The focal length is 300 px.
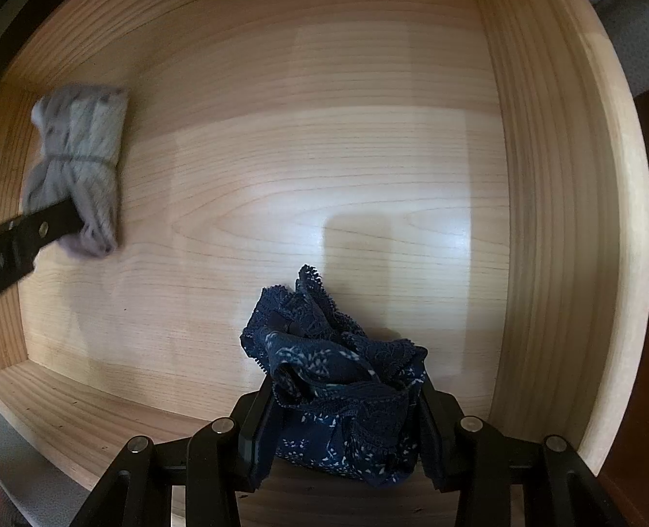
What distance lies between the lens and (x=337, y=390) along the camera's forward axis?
0.08 m

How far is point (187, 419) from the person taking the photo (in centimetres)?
15.6

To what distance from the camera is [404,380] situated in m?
0.09

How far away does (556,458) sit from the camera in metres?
0.04

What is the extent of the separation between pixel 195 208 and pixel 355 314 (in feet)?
0.32

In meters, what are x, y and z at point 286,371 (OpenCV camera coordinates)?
(-0.012, 0.032, 0.084)

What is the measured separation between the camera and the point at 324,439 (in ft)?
0.27

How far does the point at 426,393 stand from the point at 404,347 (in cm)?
1.8

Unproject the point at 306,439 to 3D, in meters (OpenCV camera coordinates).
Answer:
(-0.007, 0.057, 0.085)

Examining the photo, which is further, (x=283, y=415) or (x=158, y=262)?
(x=158, y=262)

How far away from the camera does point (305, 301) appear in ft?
0.34

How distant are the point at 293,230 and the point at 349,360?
0.07 meters

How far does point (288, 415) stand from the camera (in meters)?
0.09

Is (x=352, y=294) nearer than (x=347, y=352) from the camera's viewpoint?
No

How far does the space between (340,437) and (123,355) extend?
0.16 metres

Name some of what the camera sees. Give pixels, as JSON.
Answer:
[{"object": "navy lace underwear", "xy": [334, 370]}, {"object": "open wooden drawer", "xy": [543, 204]}]

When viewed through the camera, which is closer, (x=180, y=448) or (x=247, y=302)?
(x=180, y=448)

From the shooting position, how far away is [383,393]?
0.254 ft
